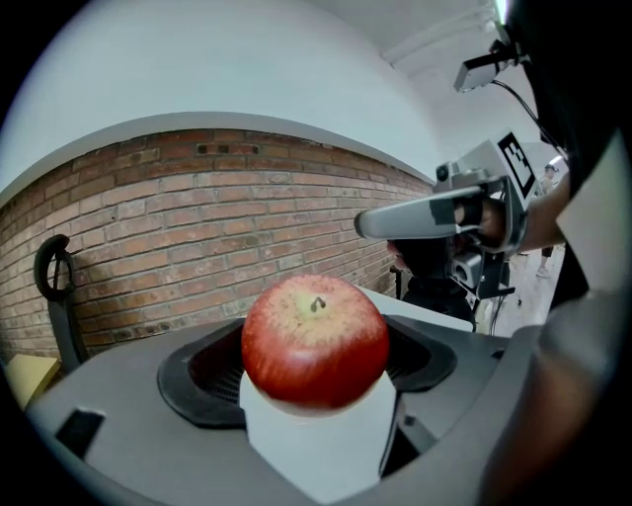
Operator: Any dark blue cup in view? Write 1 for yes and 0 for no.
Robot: 0
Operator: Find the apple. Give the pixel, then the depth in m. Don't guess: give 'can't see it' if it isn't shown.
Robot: (314, 340), 0.052m
